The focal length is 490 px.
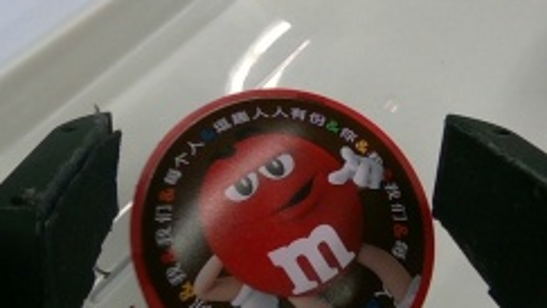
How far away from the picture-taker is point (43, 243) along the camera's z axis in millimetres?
66

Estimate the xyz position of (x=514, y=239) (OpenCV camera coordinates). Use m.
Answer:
(0.038, 0.013, 0.082)

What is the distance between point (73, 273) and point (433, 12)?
0.207 metres

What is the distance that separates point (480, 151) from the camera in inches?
3.46

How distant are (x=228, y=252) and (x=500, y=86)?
167 millimetres

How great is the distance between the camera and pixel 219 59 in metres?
0.210

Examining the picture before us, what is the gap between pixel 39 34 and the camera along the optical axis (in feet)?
0.684

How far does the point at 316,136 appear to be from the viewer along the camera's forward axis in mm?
111

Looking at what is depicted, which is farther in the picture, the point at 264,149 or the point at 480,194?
the point at 264,149

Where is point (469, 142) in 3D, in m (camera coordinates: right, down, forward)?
(0.035, -0.002, 0.090)

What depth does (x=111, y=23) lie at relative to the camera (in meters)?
0.183

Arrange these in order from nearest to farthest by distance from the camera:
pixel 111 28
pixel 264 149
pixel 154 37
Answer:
pixel 264 149
pixel 111 28
pixel 154 37

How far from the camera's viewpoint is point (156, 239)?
0.099 meters

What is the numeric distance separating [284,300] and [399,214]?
0.030 meters

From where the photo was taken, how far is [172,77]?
0.669 feet

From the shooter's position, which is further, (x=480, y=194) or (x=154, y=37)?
(x=154, y=37)

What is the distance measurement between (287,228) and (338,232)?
0.011 m

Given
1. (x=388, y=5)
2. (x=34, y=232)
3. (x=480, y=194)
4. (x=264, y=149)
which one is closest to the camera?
(x=34, y=232)

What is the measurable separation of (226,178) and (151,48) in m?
0.122

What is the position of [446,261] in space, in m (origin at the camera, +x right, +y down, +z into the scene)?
(0.062, 0.039, 0.185)

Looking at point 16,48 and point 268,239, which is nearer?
point 268,239

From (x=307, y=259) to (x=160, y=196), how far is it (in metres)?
0.033

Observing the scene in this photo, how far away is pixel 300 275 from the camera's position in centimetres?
9.9
